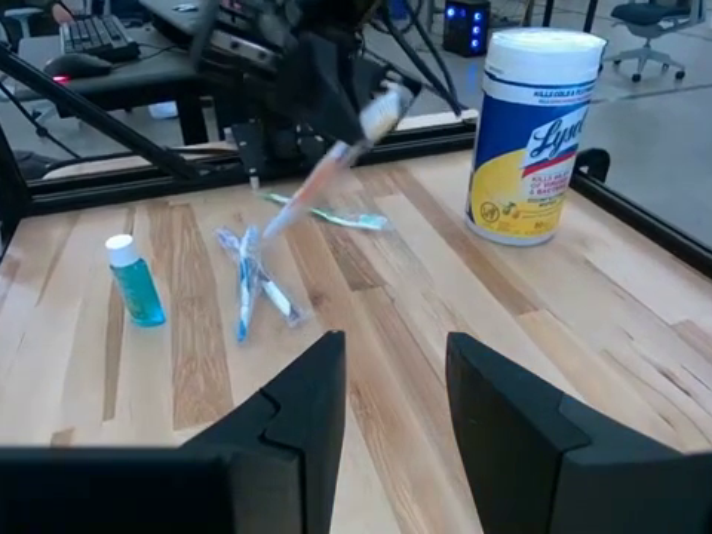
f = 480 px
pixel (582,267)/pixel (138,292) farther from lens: pixel (582,267)
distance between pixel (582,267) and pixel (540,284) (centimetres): 5.9
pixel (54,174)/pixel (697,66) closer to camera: pixel (54,174)
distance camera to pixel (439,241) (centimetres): 56.8
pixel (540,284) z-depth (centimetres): 49.8
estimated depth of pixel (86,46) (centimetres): 103.7
